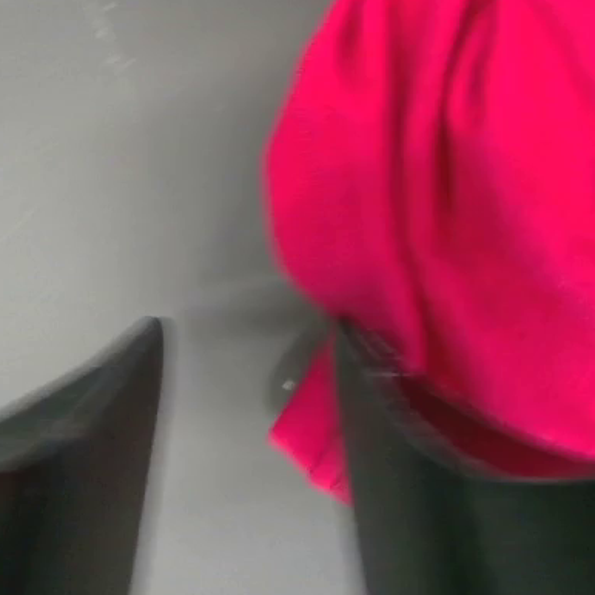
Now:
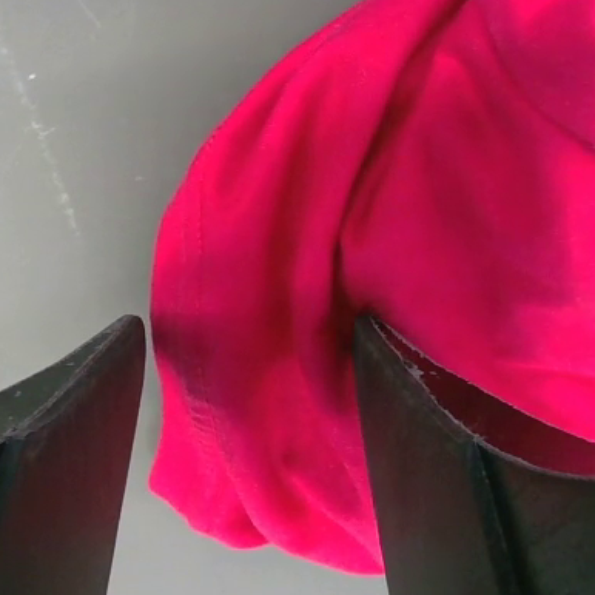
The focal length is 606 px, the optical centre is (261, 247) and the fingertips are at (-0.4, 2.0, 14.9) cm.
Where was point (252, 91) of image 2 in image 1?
[335, 8]
